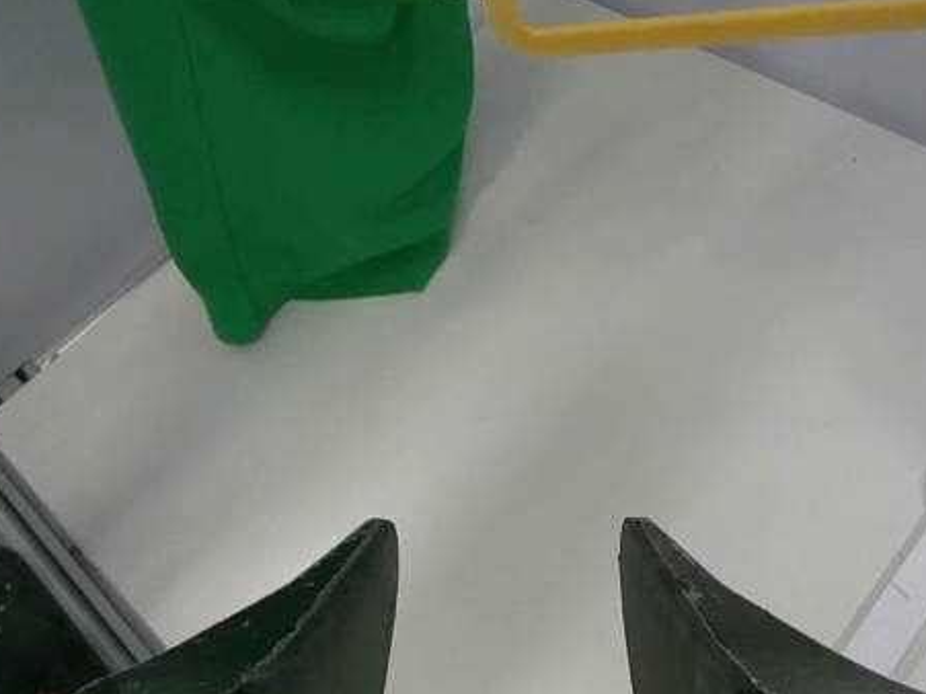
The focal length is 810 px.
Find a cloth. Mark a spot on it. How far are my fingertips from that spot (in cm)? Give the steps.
Where the fingertips would meet: pixel (507, 533), depth: about 14.9 cm
Cloth: pixel (292, 103), depth: about 56.7 cm
Forward = object depth - fingertip depth = 56.7 - 14.9 = 41.8 cm
Right of the fingertips: about -16.3 cm
Down from the fingertips: about -24.7 cm
Distance = sqrt(forward^2 + right^2 + down^2) = sqrt(41.8^2 + (-16.3)^2 + (-24.7)^2) = 51.2 cm
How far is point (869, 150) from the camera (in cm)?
68.2
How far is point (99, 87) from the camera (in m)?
0.691
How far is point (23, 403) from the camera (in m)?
0.694
